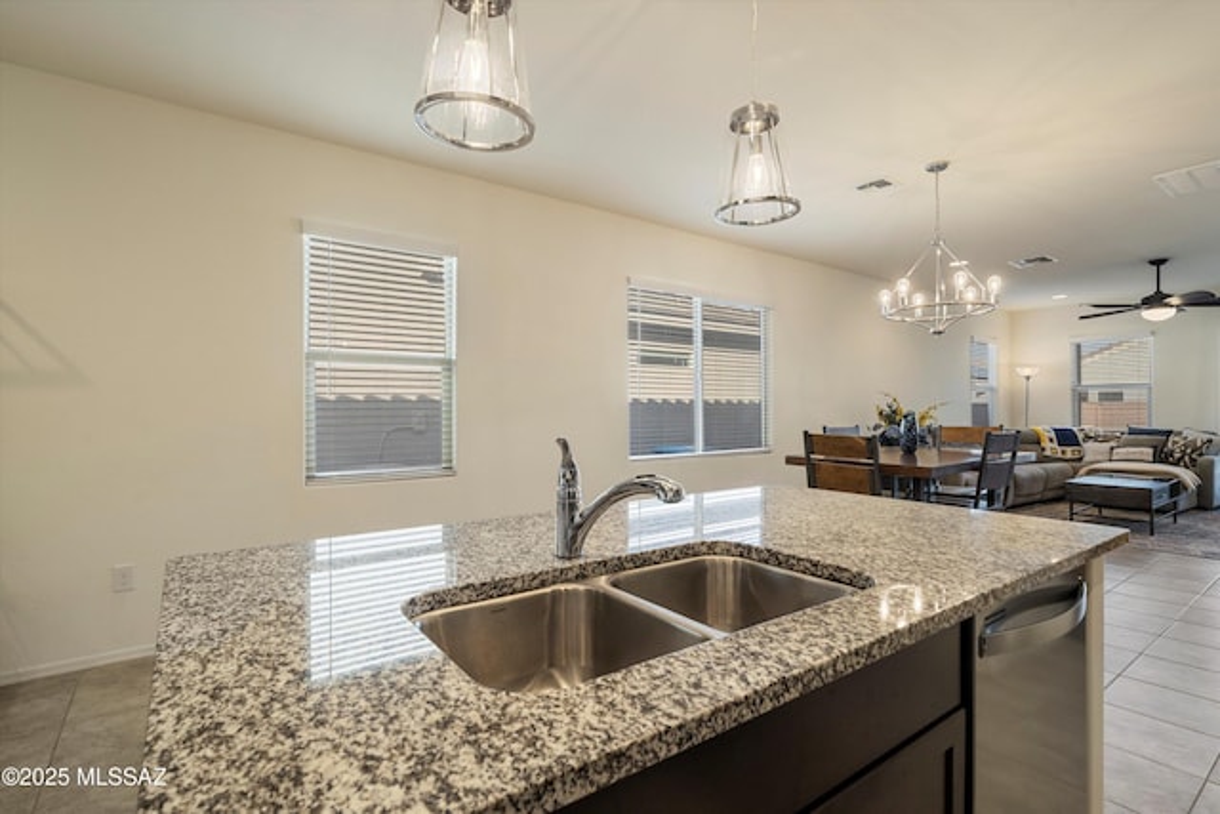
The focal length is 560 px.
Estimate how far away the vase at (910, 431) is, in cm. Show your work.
Endpoints: (909, 411), (908, 456)
Physical size ≈ 31.1 cm
Apparent size = √((909 - 908)² + (456 - 411)²) = 45 px
Distance from the camera = focal length · physical size / apparent size = 560 · 31.1 / 45 = 387.0 cm
